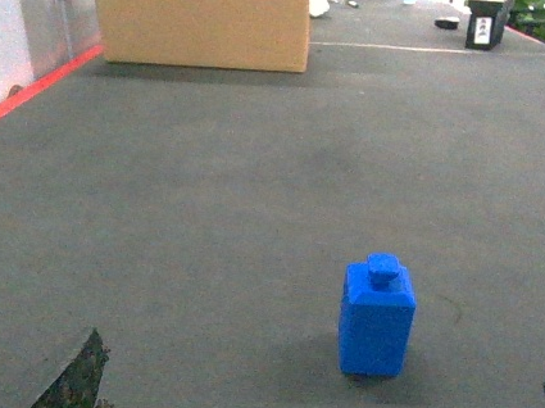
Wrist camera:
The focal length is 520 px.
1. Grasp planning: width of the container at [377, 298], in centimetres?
~4.8 cm.
